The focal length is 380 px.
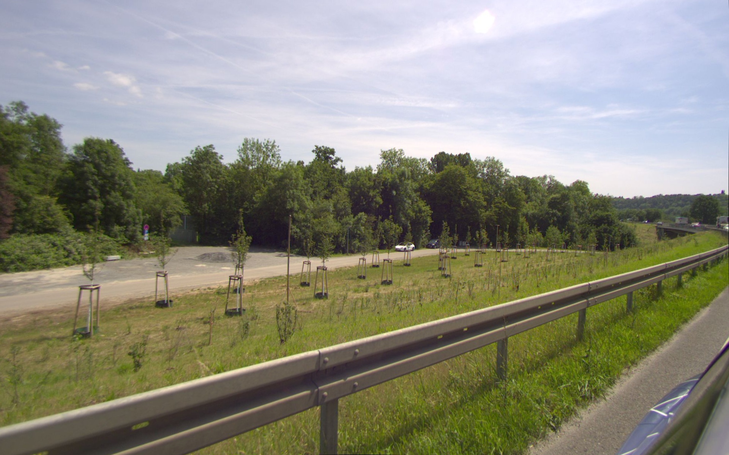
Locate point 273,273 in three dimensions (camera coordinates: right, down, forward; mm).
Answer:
(-7760, 4356, 33989)

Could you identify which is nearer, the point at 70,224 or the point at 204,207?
the point at 70,224

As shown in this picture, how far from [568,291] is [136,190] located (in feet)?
171

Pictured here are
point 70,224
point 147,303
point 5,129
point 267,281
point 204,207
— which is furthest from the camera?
point 204,207

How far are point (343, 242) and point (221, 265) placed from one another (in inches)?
766

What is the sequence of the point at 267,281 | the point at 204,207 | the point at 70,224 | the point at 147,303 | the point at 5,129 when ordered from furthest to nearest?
the point at 204,207
the point at 70,224
the point at 5,129
the point at 267,281
the point at 147,303

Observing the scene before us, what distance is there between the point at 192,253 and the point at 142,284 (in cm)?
2270

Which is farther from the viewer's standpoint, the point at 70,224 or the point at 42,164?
the point at 42,164

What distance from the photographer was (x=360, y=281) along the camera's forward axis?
28.8 meters

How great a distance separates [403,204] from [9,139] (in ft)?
162

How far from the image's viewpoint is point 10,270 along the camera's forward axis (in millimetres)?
30662

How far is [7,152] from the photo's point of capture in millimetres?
36148

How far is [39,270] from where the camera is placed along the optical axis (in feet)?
105

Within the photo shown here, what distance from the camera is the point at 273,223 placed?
2381 inches

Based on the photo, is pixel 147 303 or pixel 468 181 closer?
pixel 147 303

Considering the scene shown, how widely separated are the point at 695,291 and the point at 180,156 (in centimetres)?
6345

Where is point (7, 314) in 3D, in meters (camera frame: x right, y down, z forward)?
(-17.06, 4.26, 18.26)

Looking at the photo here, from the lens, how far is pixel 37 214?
3593 centimetres

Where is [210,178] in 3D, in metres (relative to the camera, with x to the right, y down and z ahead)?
(-23.00, -6.69, 58.14)

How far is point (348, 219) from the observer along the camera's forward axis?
5655 centimetres

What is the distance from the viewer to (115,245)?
1628 inches

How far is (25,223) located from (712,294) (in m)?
47.7

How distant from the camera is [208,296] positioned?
23.9 m
